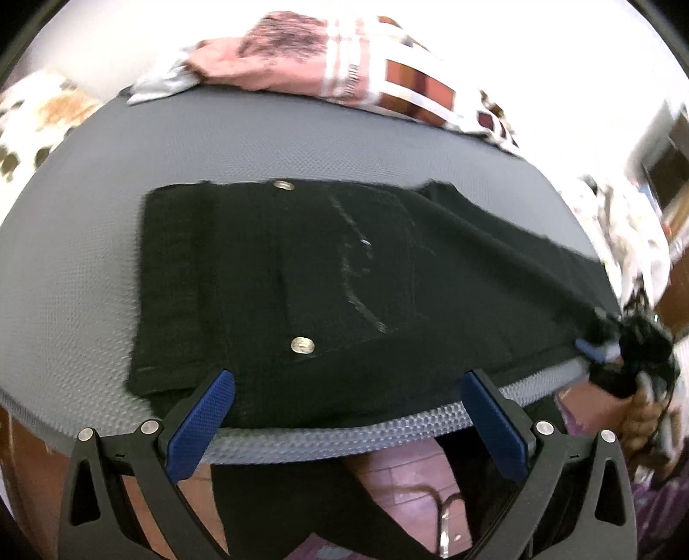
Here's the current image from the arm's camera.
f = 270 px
Can you tell me whether the surface at (x=389, y=466) or the black pants at (x=354, y=296) is closer to the camera? Answer in JSON. -> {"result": "black pants at (x=354, y=296)"}
The black pants at (x=354, y=296) and the surface at (x=408, y=217): distance, in centimeters? Answer in JSON. -> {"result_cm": 10.3}
Can you tell me whether the surface at (x=555, y=394) or the surface at (x=200, y=92) is closer to the camera? Answer in JSON. -> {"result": "surface at (x=555, y=394)"}
Next: the surface at (x=408, y=217) or the surface at (x=516, y=156), which is closer to the camera? Answer in JSON. -> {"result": "surface at (x=408, y=217)"}
Figure out whether the surface at (x=390, y=360) or the surface at (x=548, y=363) is nearer the camera. Answer in JSON. -> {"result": "surface at (x=390, y=360)"}
Roughly how far is the surface at (x=389, y=466) from the surface at (x=555, y=394) in the actual scene, in centimeters? Answer in JSON. -> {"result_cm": 55.7}
